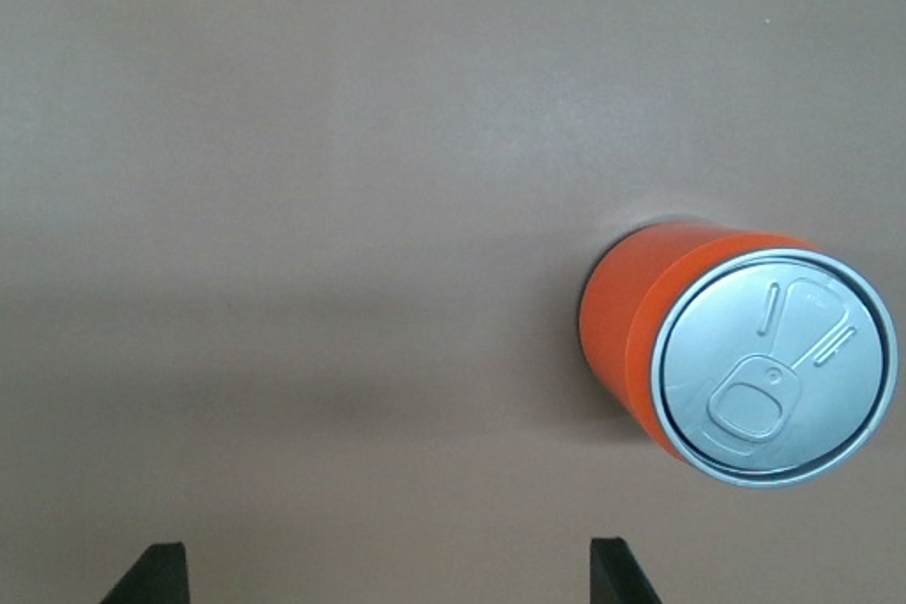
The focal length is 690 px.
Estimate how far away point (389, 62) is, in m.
0.613
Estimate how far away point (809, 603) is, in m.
0.697
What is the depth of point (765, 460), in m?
0.462
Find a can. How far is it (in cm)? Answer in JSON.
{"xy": [746, 347], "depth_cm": 44.4}
